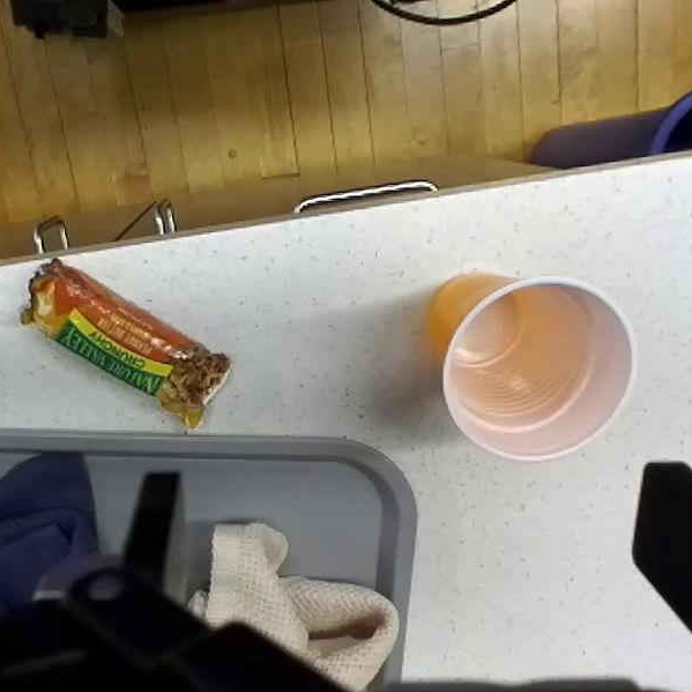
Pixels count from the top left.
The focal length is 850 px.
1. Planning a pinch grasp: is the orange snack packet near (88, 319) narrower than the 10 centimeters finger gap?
yes
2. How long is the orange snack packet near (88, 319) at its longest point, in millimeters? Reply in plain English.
Physically, the orange snack packet near (88, 319) is about 123 millimeters in length.
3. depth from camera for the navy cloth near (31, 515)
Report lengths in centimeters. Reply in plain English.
The navy cloth near (31, 515) has a depth from the camera of 53.0 centimeters.
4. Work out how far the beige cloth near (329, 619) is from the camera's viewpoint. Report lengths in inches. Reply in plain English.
The distance from the camera to the beige cloth near (329, 619) is 22.0 inches.
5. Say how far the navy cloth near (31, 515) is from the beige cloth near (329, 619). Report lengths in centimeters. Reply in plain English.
Taking depth into account, the navy cloth near (31, 515) and the beige cloth near (329, 619) are 20.4 centimeters apart.
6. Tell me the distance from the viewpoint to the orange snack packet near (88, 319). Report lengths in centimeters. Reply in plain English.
Measured from the camera, the orange snack packet near (88, 319) is 48.8 centimeters away.
